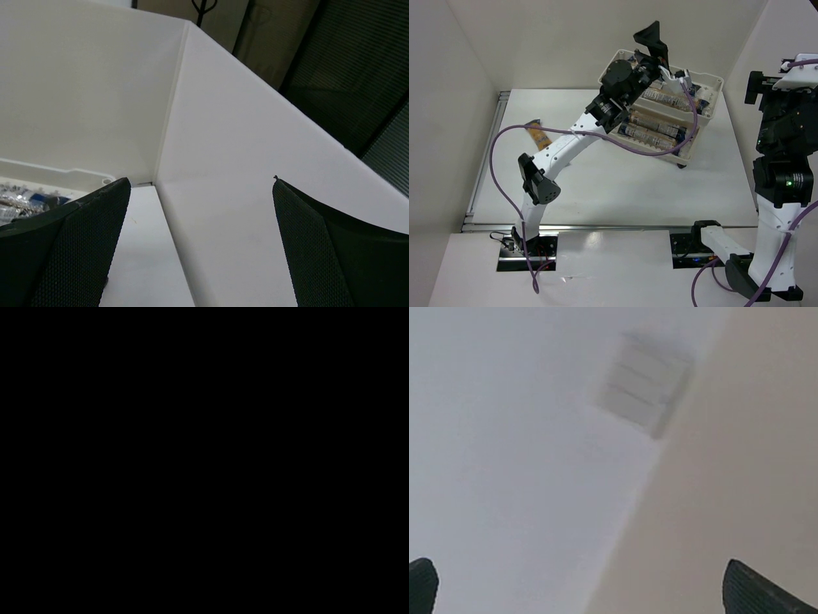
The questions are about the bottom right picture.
Grasp planning: width of the pale wall plate @ (x=639, y=385)? (Unit: cm) Reply in plain English.
The real width of the pale wall plate @ (x=639, y=385) is roughly 8.0 cm.

